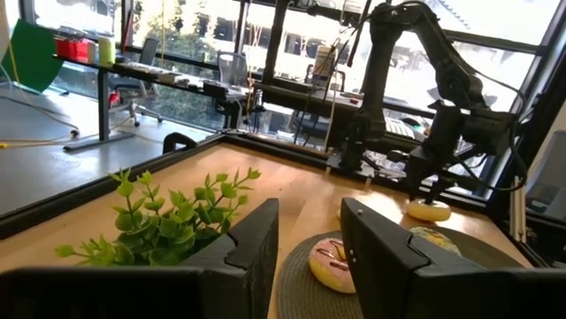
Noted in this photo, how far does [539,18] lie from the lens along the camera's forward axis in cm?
253.0

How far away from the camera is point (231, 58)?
3101 millimetres

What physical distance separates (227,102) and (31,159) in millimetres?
1581

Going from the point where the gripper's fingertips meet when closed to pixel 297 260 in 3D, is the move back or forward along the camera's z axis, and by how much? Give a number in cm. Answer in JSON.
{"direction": "forward", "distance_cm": 28.1}

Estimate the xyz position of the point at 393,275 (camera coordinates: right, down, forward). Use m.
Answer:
(0.025, 0.026, 0.066)

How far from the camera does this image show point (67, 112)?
330.3cm

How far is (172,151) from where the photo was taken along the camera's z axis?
0.647 meters

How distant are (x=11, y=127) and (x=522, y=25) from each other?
4756mm

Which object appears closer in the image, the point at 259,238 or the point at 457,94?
the point at 259,238

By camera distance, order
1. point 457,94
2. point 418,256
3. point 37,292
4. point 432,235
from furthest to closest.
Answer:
point 457,94
point 432,235
point 418,256
point 37,292

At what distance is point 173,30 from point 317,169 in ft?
10.812

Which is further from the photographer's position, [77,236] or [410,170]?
[410,170]

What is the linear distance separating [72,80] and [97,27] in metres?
0.779

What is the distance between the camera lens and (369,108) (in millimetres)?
710

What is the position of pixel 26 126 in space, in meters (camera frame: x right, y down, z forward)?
(-2.467, -0.344, 2.694)

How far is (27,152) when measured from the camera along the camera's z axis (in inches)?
89.14

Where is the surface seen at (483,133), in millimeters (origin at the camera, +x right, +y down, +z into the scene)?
(354, -52, 508)

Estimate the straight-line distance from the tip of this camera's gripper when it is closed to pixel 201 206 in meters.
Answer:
0.100

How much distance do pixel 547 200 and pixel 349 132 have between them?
2.357 metres

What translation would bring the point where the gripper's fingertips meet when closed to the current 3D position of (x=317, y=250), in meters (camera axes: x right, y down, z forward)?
(0.033, 0.098, 0.273)

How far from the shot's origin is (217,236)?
19.2cm

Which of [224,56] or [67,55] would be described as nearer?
[67,55]

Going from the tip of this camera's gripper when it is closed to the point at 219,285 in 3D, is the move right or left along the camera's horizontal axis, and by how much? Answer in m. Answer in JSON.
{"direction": "left", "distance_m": 0.019}

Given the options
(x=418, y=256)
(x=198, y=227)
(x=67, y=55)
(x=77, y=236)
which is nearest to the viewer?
(x=418, y=256)

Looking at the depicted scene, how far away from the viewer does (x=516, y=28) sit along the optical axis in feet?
8.484

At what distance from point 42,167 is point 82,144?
19.82 inches

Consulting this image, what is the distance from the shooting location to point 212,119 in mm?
3359
